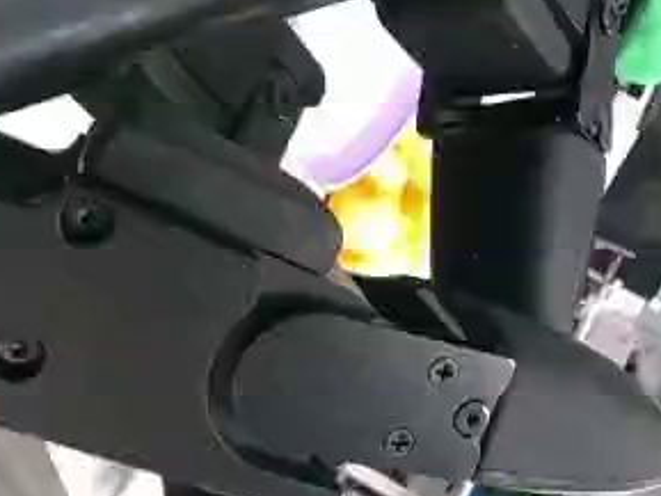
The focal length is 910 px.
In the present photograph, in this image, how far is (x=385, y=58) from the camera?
46.8cm

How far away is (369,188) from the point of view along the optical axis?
0.500m

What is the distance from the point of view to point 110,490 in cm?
43.3

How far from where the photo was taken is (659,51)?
1.056m

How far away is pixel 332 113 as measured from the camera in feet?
1.465

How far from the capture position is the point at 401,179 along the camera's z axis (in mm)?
520

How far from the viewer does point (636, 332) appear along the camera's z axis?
553.8 cm

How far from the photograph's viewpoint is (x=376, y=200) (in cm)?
50.2
